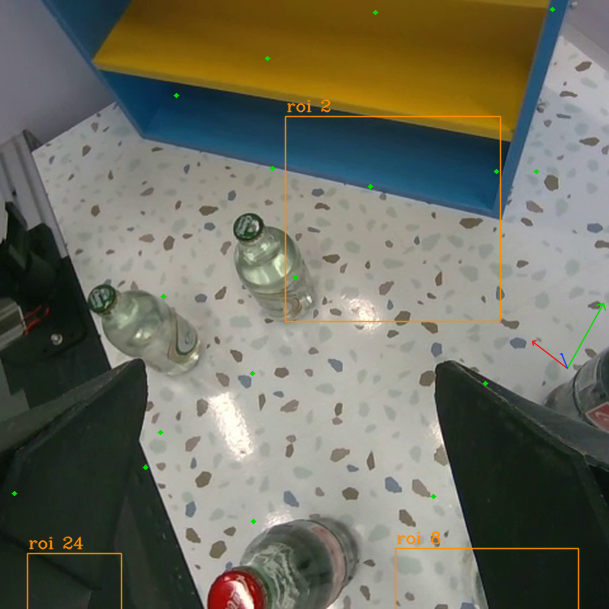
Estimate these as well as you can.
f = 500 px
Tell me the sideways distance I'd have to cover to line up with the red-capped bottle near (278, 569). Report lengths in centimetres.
left by 0.7 cm
